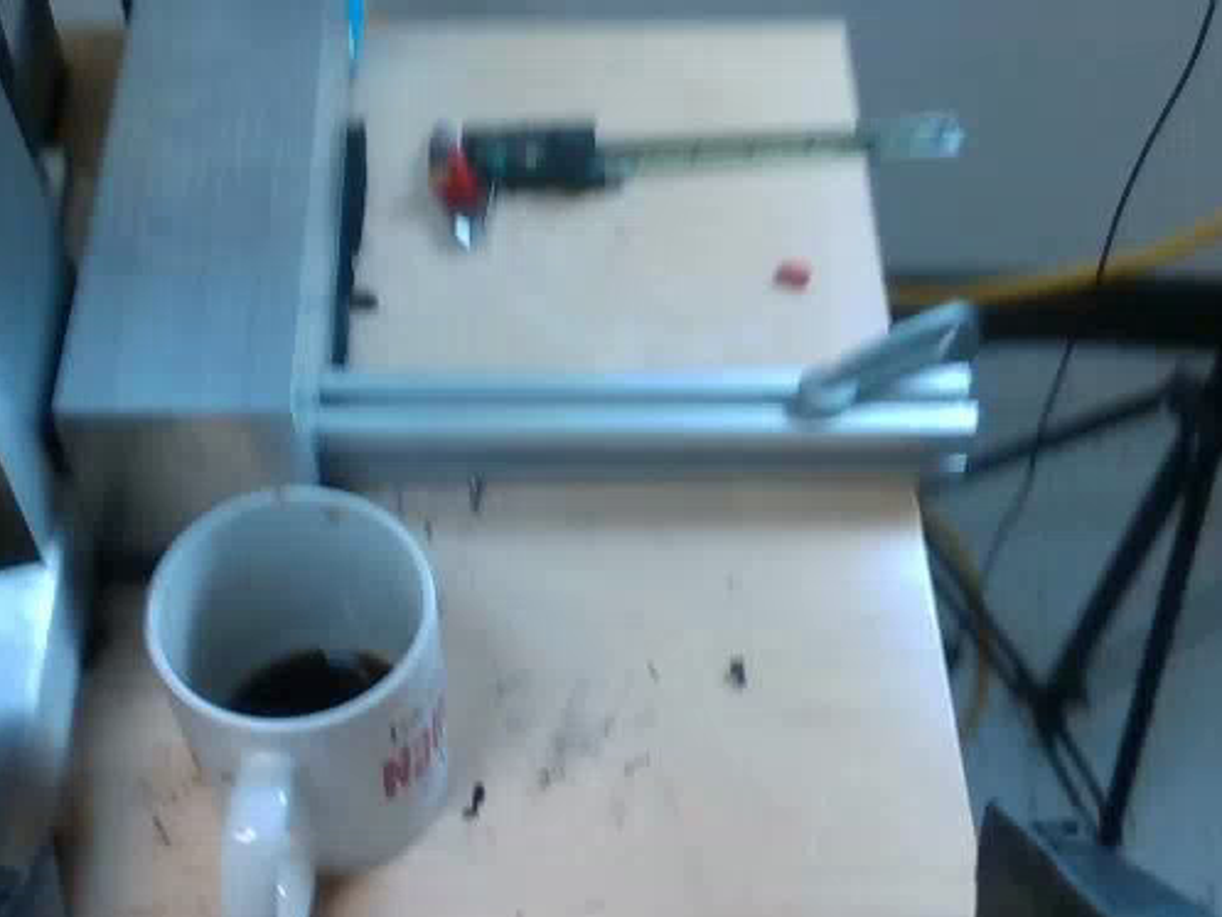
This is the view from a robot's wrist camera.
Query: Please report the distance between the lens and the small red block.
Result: The depth is 62.5 cm.
